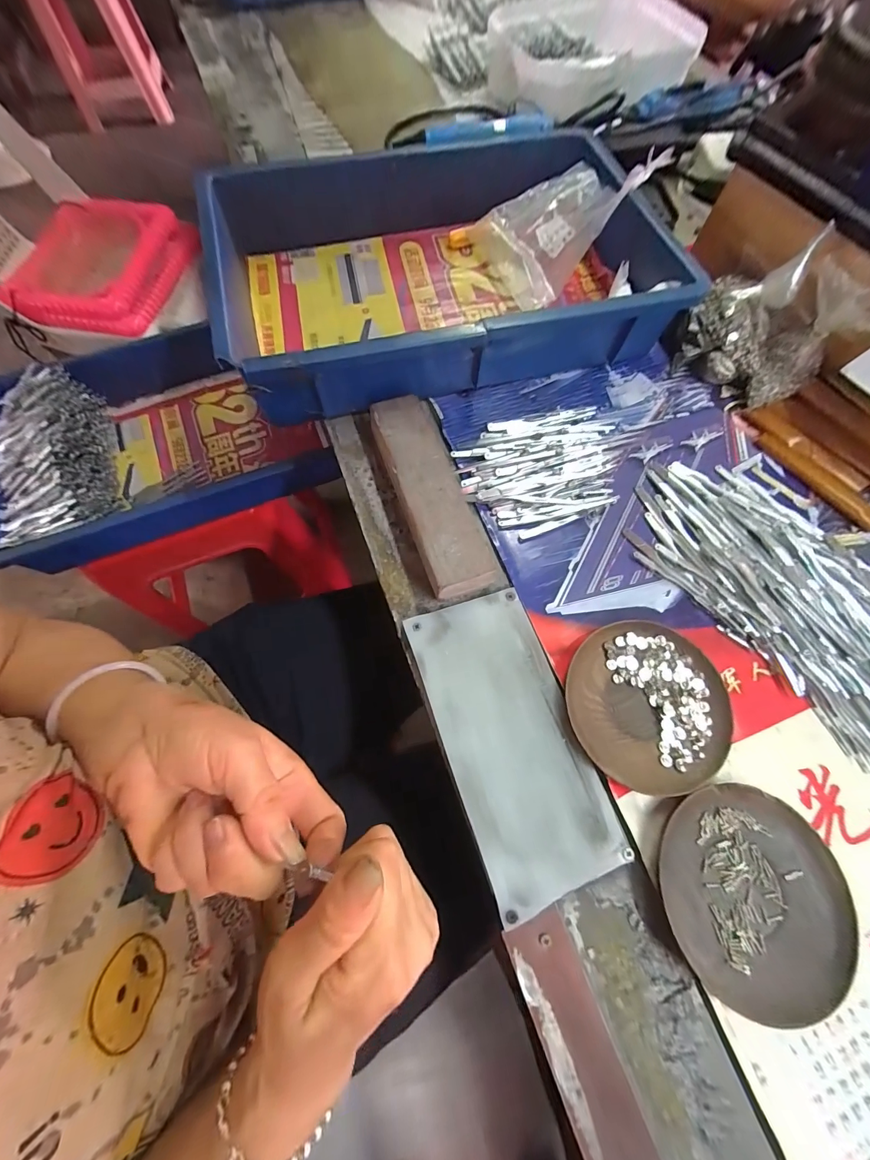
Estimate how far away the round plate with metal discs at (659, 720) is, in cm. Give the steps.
Edges: (650, 621), (650, 796)
True size ≈ 12.7 cm
Size in pixels = 796 - 621 = 175 px
Focal length ≈ 380 px
Depth = focal length * true size / size in pixels = 380 * 12.7 / 175 = 27.6 cm
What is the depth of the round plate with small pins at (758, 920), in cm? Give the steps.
Edges: (758, 788), (758, 1023)
True size ≈ 14.8 cm
Size in pixels = 1023 - 788 = 235 px
Depth = focal length * true size / size in pixels = 380 * 14.8 / 235 = 23.9 cm
